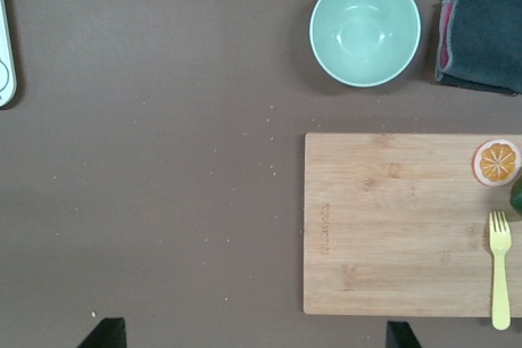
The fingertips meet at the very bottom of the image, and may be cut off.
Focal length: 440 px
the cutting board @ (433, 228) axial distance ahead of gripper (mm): 381
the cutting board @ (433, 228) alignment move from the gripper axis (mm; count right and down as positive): 195, 56
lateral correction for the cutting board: right
